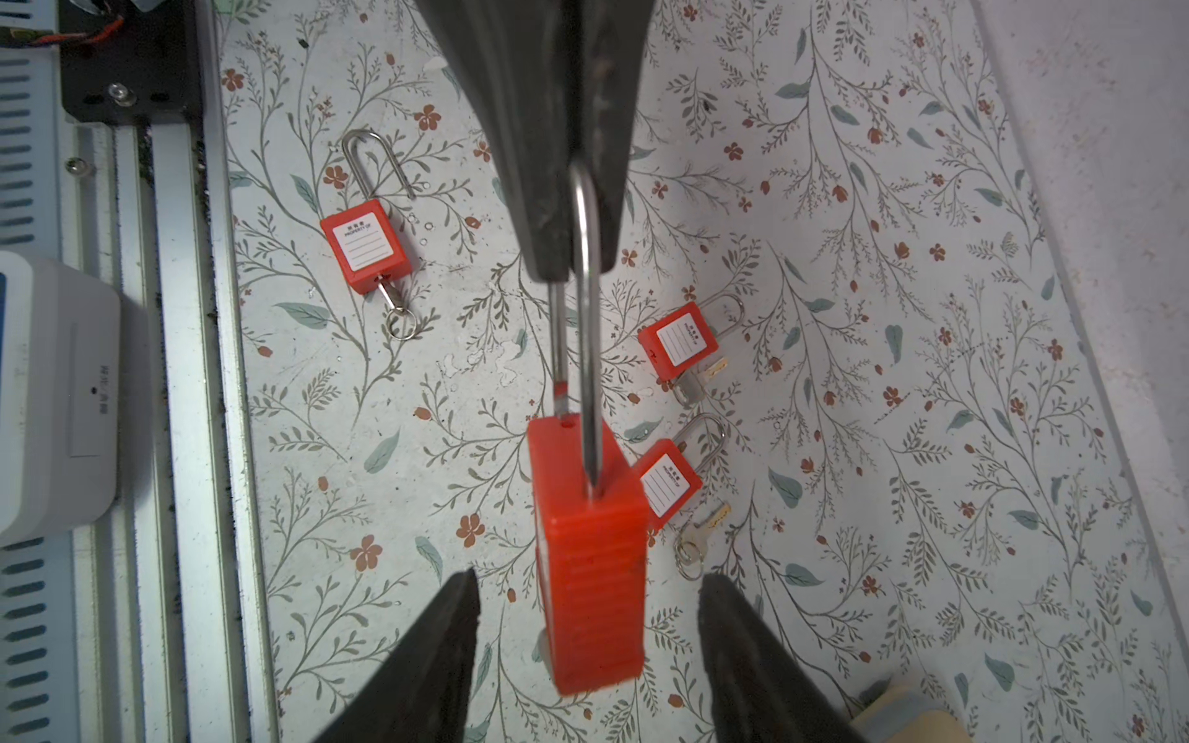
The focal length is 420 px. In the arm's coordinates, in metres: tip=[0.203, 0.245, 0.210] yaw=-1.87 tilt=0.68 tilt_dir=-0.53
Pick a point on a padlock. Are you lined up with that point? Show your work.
Padlock: at (670, 481)
Where the gripper would land if lowered straight down: (585, 597)
Gap right in the picture ≈ 0.093 m
Gap up in the picture ≈ 0.010 m
Picture right, in the arm's axes = (cos(yaw), sin(yaw)) = (cos(-1.87), sin(-1.87)) = (-0.295, -0.956)
Picture up, in the arm's axes = (-sin(yaw), cos(yaw)) = (0.956, -0.295)
Move = gap right × picture right + gap up × picture up = 0.093 × (-0.295, -0.956) + 0.010 × (0.956, -0.295) = (-0.018, -0.092) m
Target = tip + move = (0.203, 0.245) + (-0.018, -0.092) = (0.185, 0.153) m
Length of the move = √((-0.018)² + (-0.092)²) = 0.094 m
Lined up (within 0.02 m)? 0.094 ≥ 0.02, so no
